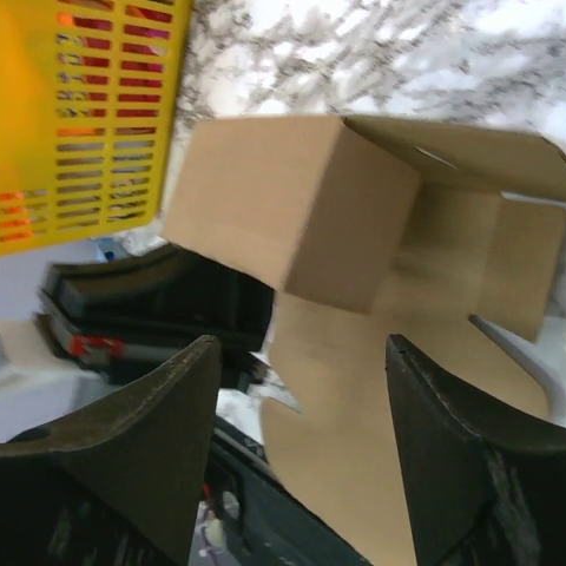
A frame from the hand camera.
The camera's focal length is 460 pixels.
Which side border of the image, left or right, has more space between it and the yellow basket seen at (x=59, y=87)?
Right.
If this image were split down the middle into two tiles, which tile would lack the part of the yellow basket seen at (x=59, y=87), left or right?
Right.
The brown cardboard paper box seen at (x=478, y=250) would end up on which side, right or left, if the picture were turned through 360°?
Right.
